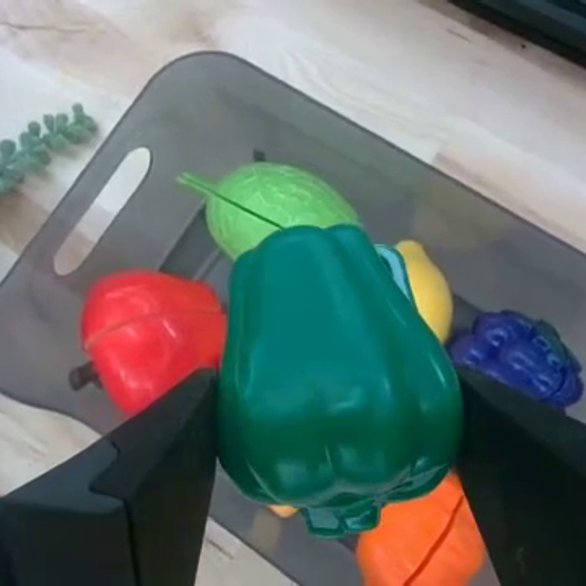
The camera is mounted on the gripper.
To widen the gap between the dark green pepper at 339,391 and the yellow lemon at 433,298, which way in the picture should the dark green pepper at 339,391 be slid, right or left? left
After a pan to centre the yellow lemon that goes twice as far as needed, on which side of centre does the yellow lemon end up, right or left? left
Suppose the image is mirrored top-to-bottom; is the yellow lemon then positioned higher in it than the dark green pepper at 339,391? no
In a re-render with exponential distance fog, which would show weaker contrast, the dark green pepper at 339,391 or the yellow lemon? the yellow lemon
